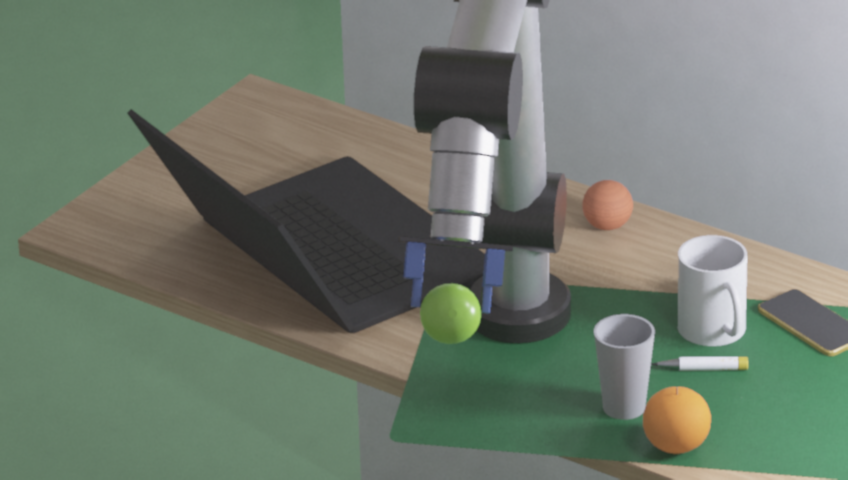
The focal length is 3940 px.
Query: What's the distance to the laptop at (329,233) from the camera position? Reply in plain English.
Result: It's roughly 5.19 meters from the lens.
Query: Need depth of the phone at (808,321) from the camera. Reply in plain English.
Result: I'd estimate 4.99 meters.
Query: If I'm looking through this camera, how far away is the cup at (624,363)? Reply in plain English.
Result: Estimated at 4.78 meters.
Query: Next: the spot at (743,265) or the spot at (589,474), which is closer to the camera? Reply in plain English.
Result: That would be the spot at (743,265).
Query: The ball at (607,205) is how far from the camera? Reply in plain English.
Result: Looks like 5.16 meters.
